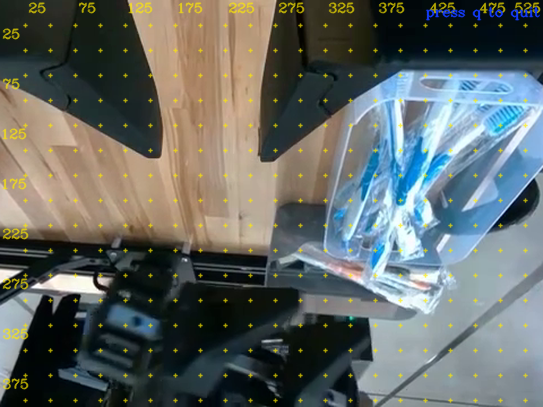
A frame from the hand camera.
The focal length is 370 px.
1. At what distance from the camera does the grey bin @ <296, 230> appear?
42.5 cm
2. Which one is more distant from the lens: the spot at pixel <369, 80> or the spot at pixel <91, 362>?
The spot at pixel <91, 362>
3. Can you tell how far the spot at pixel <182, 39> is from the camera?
29.4 cm
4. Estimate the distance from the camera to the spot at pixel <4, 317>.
315.8 cm
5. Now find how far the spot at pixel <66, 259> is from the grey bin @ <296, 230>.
35.9 cm
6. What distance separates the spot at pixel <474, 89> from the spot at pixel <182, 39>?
22.4 cm
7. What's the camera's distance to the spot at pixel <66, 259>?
53.0 cm
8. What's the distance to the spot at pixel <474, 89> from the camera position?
26.9 cm
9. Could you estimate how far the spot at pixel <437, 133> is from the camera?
30.3 cm
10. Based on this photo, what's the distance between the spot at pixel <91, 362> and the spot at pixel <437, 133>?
29.0 cm
